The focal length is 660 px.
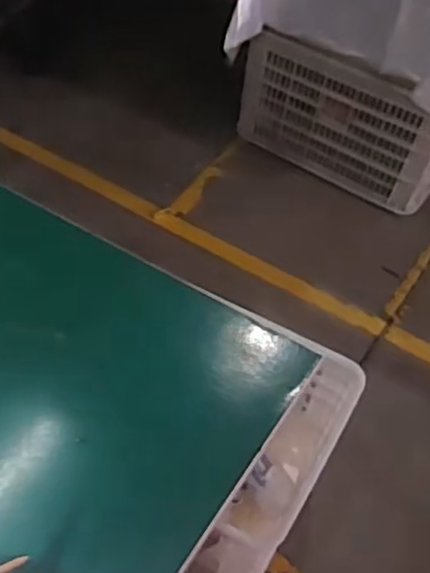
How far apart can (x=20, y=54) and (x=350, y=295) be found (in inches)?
47.38

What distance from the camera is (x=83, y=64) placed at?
2077mm

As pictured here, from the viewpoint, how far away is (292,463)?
3.911 ft

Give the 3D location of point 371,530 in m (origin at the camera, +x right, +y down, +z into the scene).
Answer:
(0.298, 0.474, 1.276)

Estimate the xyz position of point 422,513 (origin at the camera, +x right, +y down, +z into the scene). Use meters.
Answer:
(0.393, 0.441, 1.291)

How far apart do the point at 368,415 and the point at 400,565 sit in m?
0.289

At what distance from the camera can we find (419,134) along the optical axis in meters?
1.609

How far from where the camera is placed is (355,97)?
5.427 ft

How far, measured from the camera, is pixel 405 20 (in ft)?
4.778

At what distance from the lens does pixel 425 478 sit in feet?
4.298

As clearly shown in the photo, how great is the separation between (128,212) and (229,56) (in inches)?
16.52

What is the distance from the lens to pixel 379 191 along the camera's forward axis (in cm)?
174.4

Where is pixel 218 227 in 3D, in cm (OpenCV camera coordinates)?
(0.2, -13.5, 170.4)

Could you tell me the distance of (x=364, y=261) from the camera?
1633 mm

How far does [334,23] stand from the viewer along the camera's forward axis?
5.041 ft
